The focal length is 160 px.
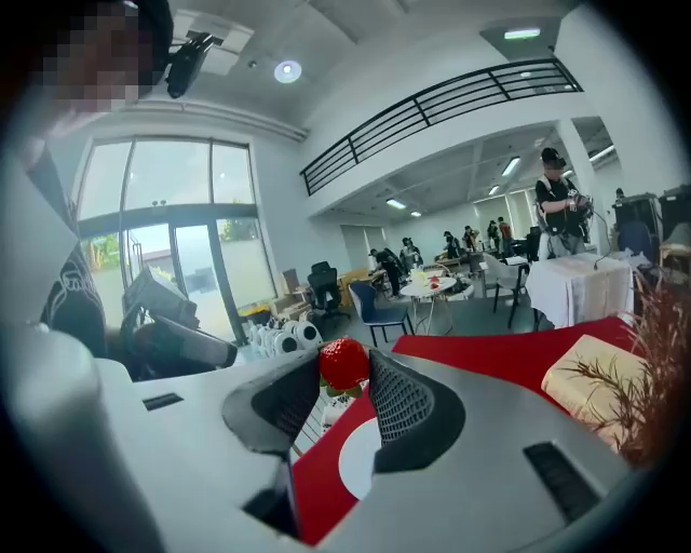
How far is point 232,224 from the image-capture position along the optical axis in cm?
280.4

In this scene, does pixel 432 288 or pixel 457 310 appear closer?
pixel 432 288

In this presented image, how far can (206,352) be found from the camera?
112mm

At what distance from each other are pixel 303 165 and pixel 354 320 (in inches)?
157.46

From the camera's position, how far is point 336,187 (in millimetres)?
3216

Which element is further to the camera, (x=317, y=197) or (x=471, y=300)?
(x=317, y=197)

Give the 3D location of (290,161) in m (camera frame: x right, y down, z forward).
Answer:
(-1.422, -2.895, 3.630)

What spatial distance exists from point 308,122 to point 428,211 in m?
4.728

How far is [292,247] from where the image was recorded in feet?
11.385

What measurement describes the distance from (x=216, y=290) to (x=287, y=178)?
296.1 centimetres

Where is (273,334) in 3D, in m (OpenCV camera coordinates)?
(-0.909, 0.777, 1.885)

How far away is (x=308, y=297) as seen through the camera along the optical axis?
9.531ft

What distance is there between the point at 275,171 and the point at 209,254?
7.800 feet

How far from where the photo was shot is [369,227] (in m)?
6.023

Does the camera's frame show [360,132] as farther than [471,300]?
Yes

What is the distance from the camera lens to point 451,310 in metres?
2.134

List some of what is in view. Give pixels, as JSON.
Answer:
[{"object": "round white plate", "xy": [360, 459]}, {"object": "red strawberry", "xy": [341, 363]}]

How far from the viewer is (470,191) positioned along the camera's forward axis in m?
4.111
